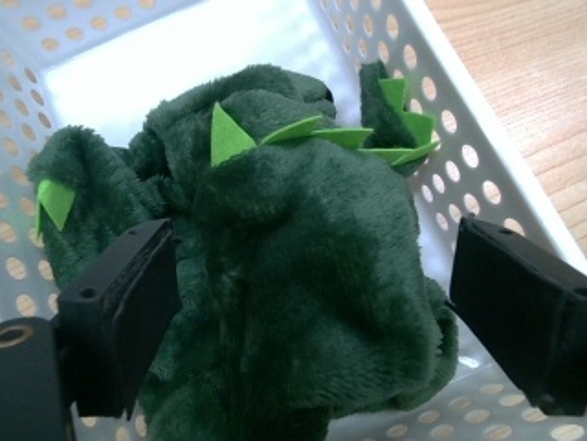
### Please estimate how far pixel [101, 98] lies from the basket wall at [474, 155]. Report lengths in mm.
187

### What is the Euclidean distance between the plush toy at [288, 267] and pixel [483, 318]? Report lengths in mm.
47

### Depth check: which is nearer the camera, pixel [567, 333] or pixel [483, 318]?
pixel [567, 333]

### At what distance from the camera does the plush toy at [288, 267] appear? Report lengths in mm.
105

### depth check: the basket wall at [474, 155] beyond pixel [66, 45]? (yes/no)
no

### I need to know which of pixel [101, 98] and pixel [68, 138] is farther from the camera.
pixel [101, 98]

